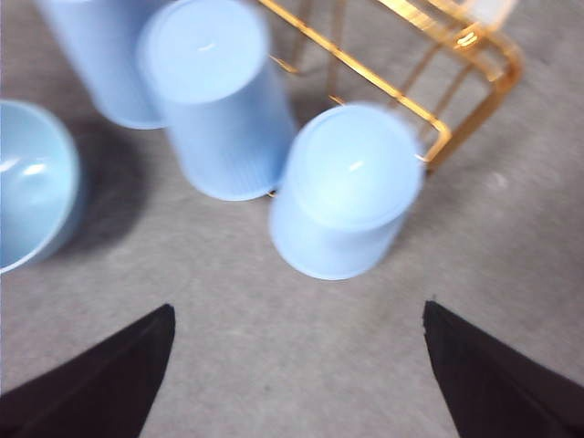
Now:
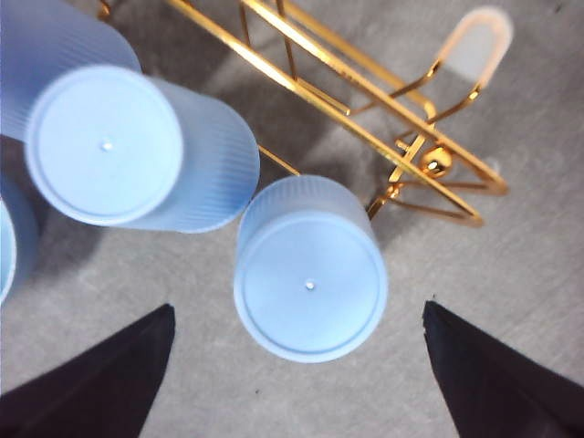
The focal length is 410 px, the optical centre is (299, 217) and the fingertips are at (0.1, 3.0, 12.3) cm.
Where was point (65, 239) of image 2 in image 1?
[104, 218]
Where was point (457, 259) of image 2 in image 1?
[469, 262]
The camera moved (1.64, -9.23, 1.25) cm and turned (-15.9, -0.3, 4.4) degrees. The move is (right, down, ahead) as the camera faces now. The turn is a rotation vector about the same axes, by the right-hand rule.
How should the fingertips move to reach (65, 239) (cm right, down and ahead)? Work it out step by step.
Same point in image 1: (104, 218)
Lens distortion: small
Without the rotation = (104, 218) rotated by (15.9, 0.3, -4.4) degrees = (96, 117)
Disparity in y = 117 - 239 = -122 px
Pixels from centre = 117 - 217 = -100 px
Depth = (focal length * move down - pixels from centre * move ahead) / disparity = (410 * (-9.23) - (-100) * 1.25) / (-122) = (-3784.3 - (-125)) / (-122) = -3659.3 / (-122) = 30.0 cm
Right of the camera = (x - centre x) * depth / focal length = (65 - 299) * 30.0 / 410 = -17.1 cm
Down from the camera = (y - centre y) * depth / focal length = (239 - 217) * 30.0 / 410 = 1.6 cm
Offset = (right, down, depth) - fingertips = (-17.1, 1.6, 30.0) - (0.1, 3.0, 12.3) = (-17.2, -1.4, 17.7) cm
Would the fingertips close on that exact spot? no
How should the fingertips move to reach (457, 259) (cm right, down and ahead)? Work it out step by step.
Same point in image 1: (469, 262)
Lens distortion: small
Without the rotation = (469, 262) rotated by (15.9, 0.3, -4.4) degrees = (472, 134)
Disparity in y = 134 - 259 = -125 px
Pixels from centre = 134 - 217 = -83 px
Depth = (focal length * move down - pixels from centre * move ahead) / disparity = (410 * (-9.23) - (-83) * 1.25) / (-125) = (-3784.3 - (-103.75)) / (-125) = -3680.55 / (-125) = 29.4 cm
Right of the camera = (x - centre x) * depth / focal length = (457 - 299) * 29.4 / 410 = 11.3 cm
Down from the camera = (y - centre y) * depth / focal length = (259 - 217) * 29.4 / 410 = 3.0 cm
Offset = (right, down, depth) - fingertips = (11.3, 3.0, 29.4) - (0.1, 3.0, 12.3) = (11.2, 0.0, 17.1) cm
Would the fingertips close on that exact spot? no
